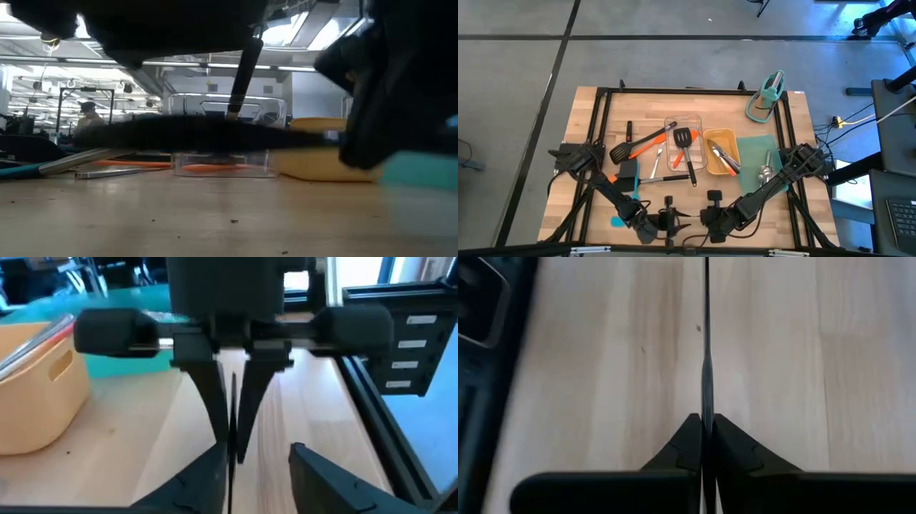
Operator: How far forward of the tool tip is the yellow tray at <27, 397>, along the tool axis?
(A) 0.116 meters (B) 0.189 meters (C) 0.072 meters
Robot: (A)
Operator: Looking at the gripper, is the yellow tray at <27, 397> off to its left or its right?
(A) right (B) left
Robot: (B)
